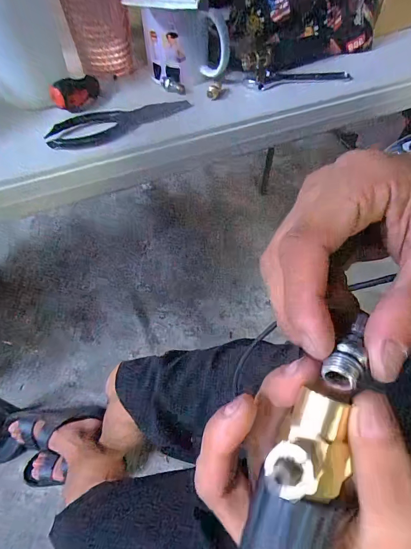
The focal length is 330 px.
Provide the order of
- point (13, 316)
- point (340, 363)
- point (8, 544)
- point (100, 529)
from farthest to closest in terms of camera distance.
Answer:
1. point (13, 316)
2. point (8, 544)
3. point (100, 529)
4. point (340, 363)

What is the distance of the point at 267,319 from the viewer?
1030mm

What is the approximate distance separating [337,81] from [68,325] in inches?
34.23

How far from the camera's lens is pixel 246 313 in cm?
102.7

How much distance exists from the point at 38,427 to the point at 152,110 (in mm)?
736

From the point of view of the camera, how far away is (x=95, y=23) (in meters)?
0.394

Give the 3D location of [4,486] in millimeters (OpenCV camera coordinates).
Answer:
(-477, 503, 782)

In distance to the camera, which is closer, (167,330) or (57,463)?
(57,463)

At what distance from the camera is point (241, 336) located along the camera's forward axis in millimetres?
1044

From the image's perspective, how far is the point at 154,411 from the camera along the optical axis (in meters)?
0.421

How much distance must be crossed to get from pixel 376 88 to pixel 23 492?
106.6 centimetres

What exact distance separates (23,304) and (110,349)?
0.892ft

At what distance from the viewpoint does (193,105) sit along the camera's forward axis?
1.353 feet

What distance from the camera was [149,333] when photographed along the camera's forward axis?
1.009 meters

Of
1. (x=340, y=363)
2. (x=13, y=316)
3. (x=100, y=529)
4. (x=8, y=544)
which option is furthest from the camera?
(x=13, y=316)

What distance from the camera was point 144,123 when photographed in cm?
38.5

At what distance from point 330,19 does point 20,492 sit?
3.649ft

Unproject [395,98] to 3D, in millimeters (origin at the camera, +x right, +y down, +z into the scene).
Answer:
(269, -250, 468)

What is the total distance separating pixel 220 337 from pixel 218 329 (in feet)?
0.086

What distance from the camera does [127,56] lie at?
0.437 metres

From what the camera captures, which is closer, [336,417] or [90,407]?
[336,417]

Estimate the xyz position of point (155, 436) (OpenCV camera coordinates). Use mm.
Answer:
(-62, 204, 415)
